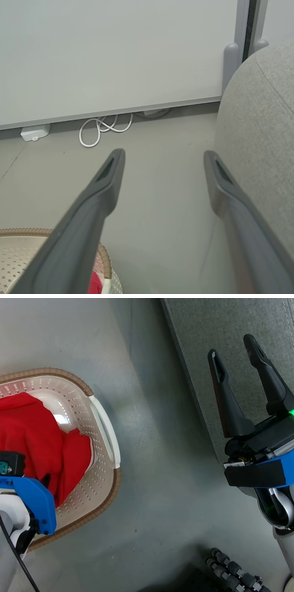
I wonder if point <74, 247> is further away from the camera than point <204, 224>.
no
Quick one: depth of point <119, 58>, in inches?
roughly 22.3 inches
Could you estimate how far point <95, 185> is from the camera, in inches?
roughly 3.3 inches
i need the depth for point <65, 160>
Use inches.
roughly 26.6 inches
